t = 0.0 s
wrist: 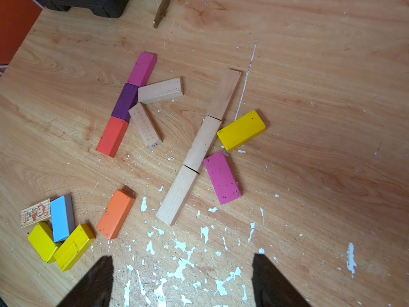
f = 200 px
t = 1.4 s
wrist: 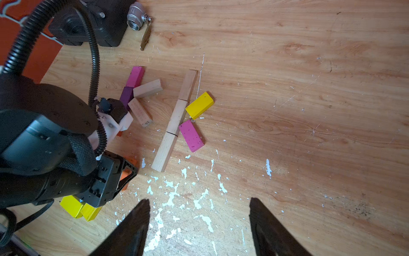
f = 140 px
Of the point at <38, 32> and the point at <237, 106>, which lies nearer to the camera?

point at <38, 32>

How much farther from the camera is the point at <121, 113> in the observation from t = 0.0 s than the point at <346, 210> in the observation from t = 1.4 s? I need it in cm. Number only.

10.5

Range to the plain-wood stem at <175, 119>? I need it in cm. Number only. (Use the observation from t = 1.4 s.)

31.8

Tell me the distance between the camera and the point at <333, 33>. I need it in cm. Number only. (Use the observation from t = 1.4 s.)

31.7

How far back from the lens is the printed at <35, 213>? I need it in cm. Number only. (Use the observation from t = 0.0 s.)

30.8

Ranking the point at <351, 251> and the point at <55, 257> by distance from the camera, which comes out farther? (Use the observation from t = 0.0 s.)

point at <55, 257>

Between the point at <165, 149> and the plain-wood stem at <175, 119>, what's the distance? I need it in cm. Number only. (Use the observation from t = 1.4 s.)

6.3

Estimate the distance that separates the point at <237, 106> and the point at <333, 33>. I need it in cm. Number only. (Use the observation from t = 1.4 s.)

26.1

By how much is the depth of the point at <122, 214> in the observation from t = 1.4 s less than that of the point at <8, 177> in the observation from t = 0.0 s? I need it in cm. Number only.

6.2

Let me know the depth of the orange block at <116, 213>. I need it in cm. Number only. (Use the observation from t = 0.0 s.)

28.5

